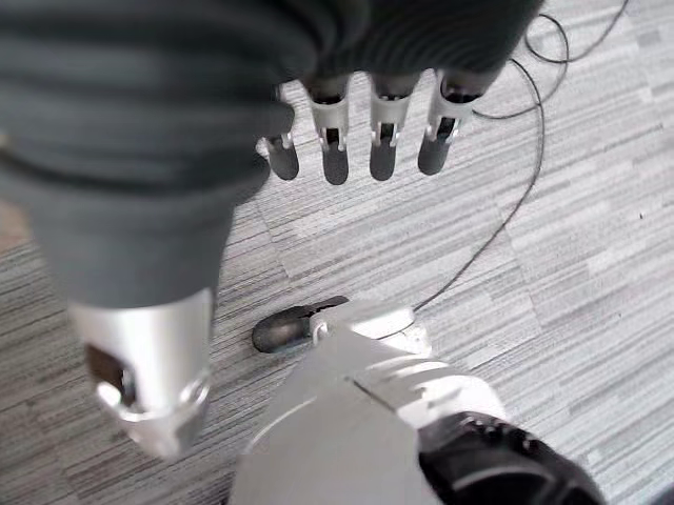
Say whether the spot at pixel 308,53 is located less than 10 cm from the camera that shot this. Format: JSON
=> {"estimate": true}
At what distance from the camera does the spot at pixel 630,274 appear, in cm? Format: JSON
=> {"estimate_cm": 66.6}
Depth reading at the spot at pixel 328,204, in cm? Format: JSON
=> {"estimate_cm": 56.1}
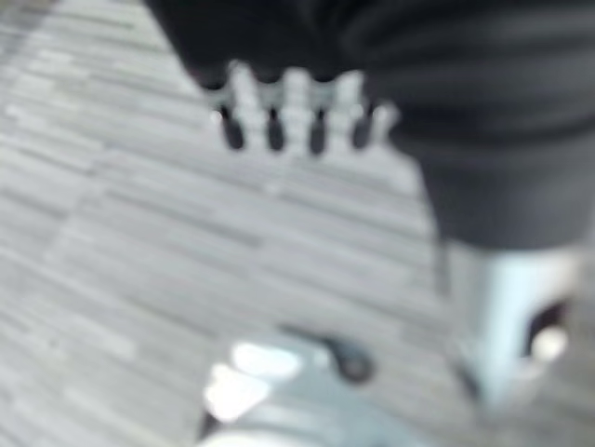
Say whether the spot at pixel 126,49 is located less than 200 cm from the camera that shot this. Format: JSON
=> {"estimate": true}
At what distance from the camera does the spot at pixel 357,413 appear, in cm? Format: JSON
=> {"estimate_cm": 17.7}
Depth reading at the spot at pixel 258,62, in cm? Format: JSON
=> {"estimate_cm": 9.0}
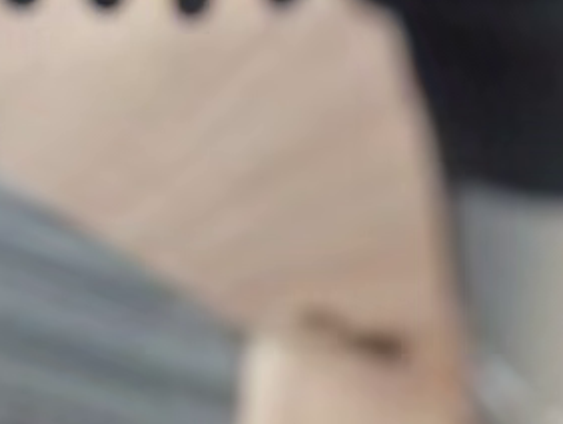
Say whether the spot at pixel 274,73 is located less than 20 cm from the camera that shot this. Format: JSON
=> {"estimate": false}
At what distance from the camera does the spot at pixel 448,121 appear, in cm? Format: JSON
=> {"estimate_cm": 10.6}
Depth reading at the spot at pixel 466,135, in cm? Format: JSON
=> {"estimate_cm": 10.6}
